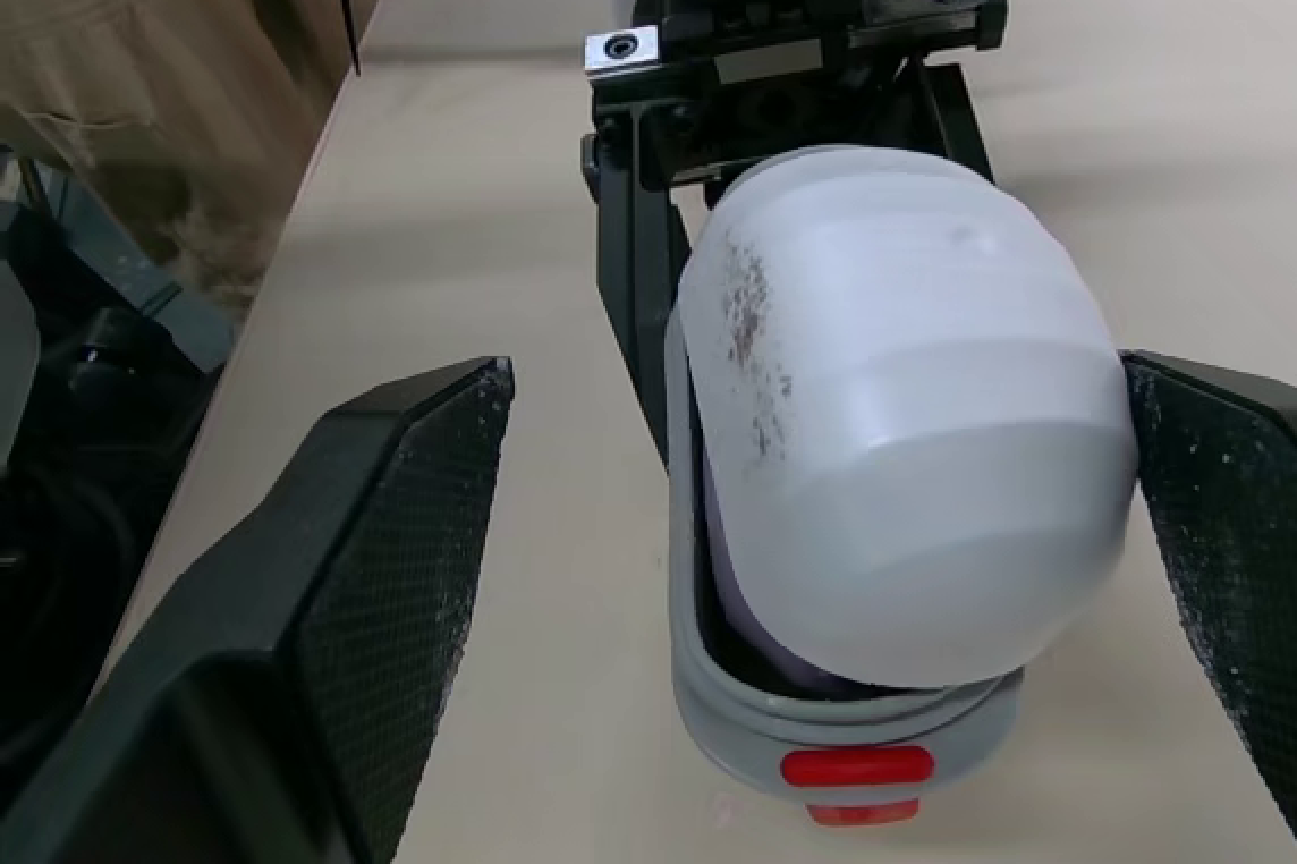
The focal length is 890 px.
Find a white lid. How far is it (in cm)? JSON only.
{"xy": [908, 434], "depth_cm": 8.5}
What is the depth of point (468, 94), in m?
0.32
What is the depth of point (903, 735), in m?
0.10
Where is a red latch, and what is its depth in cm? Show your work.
Location: (855, 767)
Endpoints: (781, 769), (932, 764)
Span in the image = √((932 − 781)² + (769 − 764)²) = 151 px
Physical span ≈ 1.8 cm
Distance from the camera = focal length × physical span ÷ span in the image = 890 × 1.8 ÷ 151 = 10.6 cm
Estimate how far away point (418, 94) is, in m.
0.33
